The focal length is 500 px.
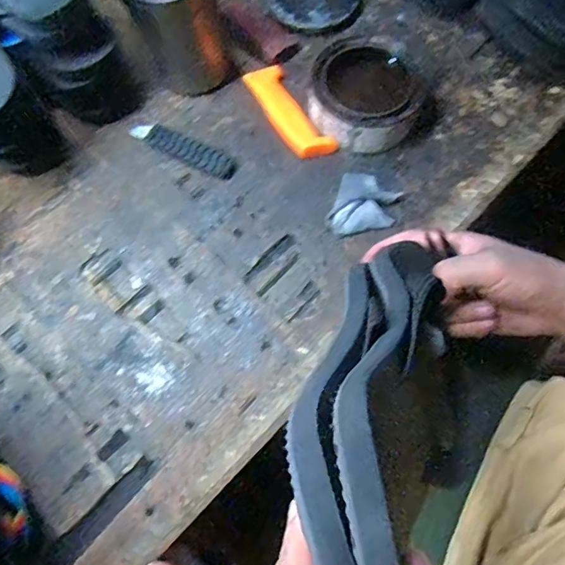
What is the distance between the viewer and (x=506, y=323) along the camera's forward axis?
15.49 inches

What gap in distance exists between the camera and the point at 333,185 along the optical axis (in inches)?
18.51

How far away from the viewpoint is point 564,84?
509 millimetres

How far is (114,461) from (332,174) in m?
0.310

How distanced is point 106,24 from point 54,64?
6.2 cm

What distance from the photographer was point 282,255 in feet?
1.487

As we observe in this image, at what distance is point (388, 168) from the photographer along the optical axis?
0.481 meters

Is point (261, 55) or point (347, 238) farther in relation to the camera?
point (261, 55)

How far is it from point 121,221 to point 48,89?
0.466 feet

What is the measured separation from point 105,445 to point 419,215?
33.5 cm

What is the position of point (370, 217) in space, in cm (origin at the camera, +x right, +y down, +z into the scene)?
(7.8, -5.8, 44.9)

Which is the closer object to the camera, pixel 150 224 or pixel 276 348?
pixel 276 348

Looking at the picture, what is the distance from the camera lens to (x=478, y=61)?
0.527 meters

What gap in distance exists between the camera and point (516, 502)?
37.4 cm

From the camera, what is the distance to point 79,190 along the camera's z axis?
0.481 m

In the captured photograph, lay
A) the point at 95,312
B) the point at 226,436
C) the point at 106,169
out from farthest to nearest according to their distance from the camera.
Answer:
the point at 106,169, the point at 95,312, the point at 226,436

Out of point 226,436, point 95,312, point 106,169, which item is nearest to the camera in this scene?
point 226,436

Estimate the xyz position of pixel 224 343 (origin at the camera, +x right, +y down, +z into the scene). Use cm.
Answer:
(-4.9, 5.1, 42.5)

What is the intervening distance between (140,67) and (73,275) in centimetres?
21.6

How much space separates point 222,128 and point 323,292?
198 millimetres

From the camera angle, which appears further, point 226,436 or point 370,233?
point 370,233

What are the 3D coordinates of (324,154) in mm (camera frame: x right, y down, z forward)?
(40, -123, 484)

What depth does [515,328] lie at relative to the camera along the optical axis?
0.395 m
